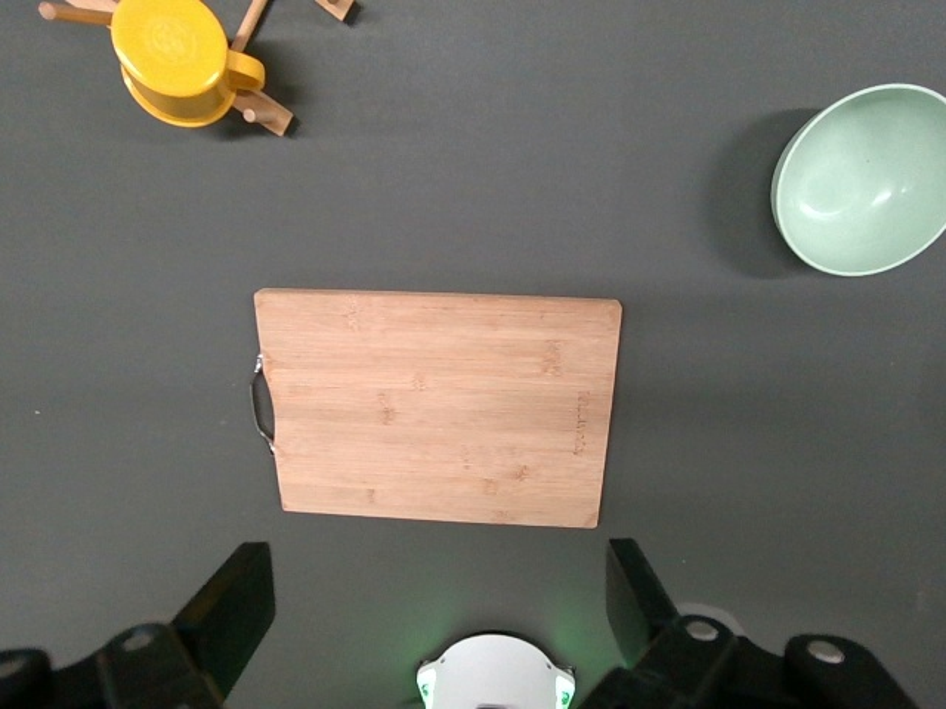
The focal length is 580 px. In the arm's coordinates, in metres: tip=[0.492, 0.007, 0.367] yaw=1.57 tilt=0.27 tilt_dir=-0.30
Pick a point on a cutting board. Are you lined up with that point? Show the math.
Cutting board: pixel (454, 406)
Spot straight below the gripper: (497, 290)
Offset right in the image ≈ -0.042 m
Offset up in the image ≈ -0.111 m
Image right, in the arm's axes = (cos(yaw), sin(yaw)) = (cos(1.57), sin(1.57)) = (0.001, 1.000)
Image up, in the arm's axes = (-sin(yaw), cos(yaw)) = (-1.000, 0.001)
Move = offset right * image right + offset up * image up = -0.042 * (0.001, 1.000) + (-0.111) * (-1.000, 0.001) = (0.111, -0.042) m
New position = tip + move = (0.492, 0.007) + (0.111, -0.042) = (0.603, -0.035) m
Distance to move = sqrt(0.111^2 + (-0.042)^2) = 0.119 m
Lined up (within 0.02 m)? 0.119 >= 0.02, so no
